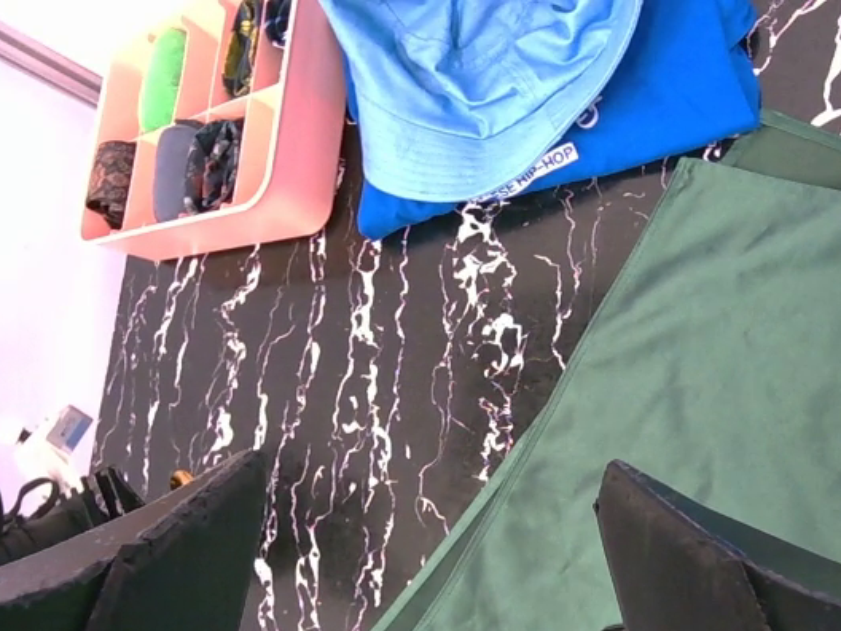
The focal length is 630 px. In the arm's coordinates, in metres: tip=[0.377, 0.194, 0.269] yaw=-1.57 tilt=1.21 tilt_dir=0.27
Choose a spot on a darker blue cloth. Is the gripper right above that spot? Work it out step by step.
Darker blue cloth: pixel (682, 91)
Going straight down, the gripper lands at: (687, 513)
Error right in the image: about 0.031 m
Error up in the image: about 0.242 m
Image right, in the arm's axes = (cos(yaw), sin(yaw)) = (cos(-1.57), sin(-1.57)) = (0.001, -1.000)
Image up, in the arm's axes = (-sin(yaw), cos(yaw)) = (1.000, 0.001)
Move = error right * image right + error up * image up = 0.031 * (0.001, -1.000) + 0.242 * (1.000, 0.001) = (0.242, -0.031) m
Goal = tip + move = (0.377, 0.194) + (0.242, -0.031) = (0.619, 0.163) m
Distance to move = sqrt(0.242^2 + (-0.031)^2) = 0.244 m
Lined up (within 0.02 m)? 0.244 >= 0.02, so no
